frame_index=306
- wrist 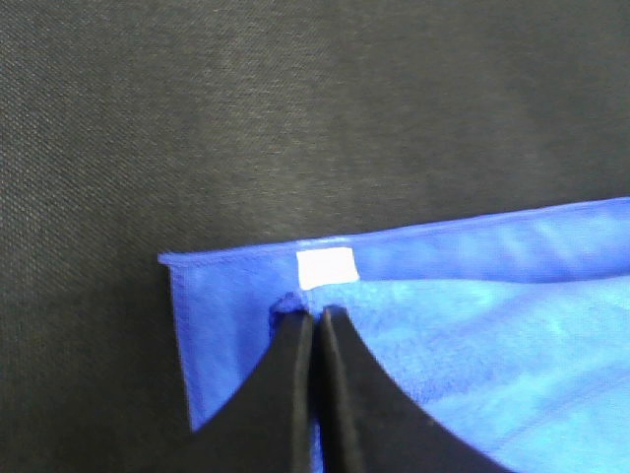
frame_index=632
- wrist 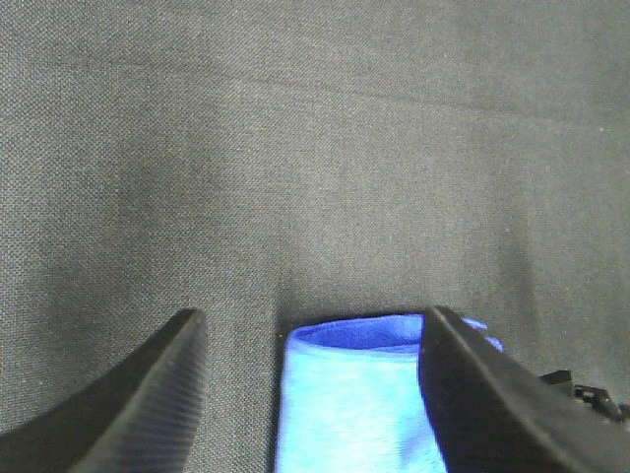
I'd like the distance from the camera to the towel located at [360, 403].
The camera is 0.269 m from the towel located at [360, 403].

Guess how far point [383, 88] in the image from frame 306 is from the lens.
It's about 0.288 m away.

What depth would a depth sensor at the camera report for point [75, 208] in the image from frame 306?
That's 0.205 m.

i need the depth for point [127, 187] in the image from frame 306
0.216 m from the camera.

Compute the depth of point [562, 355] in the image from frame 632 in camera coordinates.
About 0.406 m from the camera.

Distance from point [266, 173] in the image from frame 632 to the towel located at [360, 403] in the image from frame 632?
Somewhere around 0.149 m.

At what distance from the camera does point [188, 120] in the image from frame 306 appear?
Depth: 0.238 m.

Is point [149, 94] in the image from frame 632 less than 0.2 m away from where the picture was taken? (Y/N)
N

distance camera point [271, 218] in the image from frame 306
Somewhere near 0.229 m.

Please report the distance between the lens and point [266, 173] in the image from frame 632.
Estimated at 0.311 m.

